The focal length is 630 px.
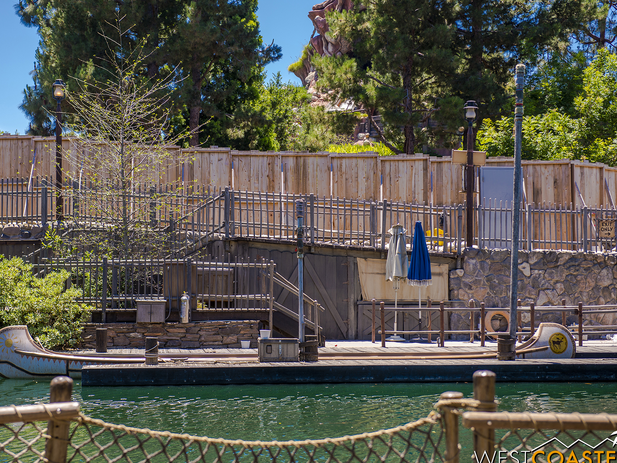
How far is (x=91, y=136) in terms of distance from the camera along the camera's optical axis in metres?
18.5

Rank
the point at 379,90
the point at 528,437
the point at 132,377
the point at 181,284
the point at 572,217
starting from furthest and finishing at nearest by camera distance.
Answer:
the point at 379,90 → the point at 572,217 → the point at 181,284 → the point at 132,377 → the point at 528,437

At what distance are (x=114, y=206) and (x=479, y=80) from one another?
14725mm

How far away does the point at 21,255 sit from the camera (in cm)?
1628

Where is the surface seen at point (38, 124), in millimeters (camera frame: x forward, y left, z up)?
(29408, 12704, 5029)

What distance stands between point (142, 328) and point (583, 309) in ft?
30.9

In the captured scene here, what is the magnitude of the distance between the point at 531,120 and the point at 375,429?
1985cm

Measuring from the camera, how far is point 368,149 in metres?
27.6

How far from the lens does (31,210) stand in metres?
17.2

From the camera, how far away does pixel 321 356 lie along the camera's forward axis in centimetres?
1222

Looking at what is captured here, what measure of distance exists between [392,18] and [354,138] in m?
21.6

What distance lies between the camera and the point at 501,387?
11034 millimetres

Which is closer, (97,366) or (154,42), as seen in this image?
(97,366)

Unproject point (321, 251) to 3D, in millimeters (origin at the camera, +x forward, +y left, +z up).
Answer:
(16928, -346, -546)

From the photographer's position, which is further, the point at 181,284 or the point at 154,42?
the point at 154,42

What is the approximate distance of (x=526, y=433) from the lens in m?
8.41

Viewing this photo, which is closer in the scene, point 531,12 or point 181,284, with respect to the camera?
point 181,284

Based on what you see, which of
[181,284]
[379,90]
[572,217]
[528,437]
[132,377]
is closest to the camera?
[528,437]

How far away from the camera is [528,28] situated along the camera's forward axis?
967 inches

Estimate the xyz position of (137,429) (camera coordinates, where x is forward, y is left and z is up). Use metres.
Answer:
(3.43, 0.93, -1.08)

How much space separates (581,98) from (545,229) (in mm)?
11691

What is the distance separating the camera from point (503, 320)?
15587 millimetres

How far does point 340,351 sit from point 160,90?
13.9 meters
